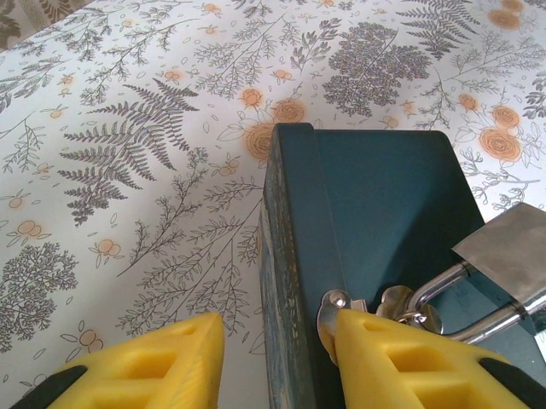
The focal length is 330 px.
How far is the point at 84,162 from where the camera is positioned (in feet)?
0.882

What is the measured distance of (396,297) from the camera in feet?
0.341

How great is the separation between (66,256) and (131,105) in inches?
5.78

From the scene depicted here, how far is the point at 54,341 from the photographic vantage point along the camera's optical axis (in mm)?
205

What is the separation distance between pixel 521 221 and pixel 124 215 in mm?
241

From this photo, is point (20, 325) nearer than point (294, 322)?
No

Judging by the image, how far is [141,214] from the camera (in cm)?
25.1

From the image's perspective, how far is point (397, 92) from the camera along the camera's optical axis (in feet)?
1.105

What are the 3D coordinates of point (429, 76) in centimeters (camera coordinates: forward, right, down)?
(35.3, 16.4, -13.8)

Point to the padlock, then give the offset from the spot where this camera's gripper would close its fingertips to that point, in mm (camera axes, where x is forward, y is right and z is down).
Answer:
(512, 247), offset (-2, 64, -23)

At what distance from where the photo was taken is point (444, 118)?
0.324m

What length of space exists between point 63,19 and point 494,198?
0.462 m

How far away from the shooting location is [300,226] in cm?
11.1

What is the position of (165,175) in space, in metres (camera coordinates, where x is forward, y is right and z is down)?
(0.269, -0.089, -0.024)

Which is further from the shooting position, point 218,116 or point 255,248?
point 218,116

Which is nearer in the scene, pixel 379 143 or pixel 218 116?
pixel 379 143

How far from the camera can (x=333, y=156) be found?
132 millimetres

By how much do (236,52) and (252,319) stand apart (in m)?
0.269
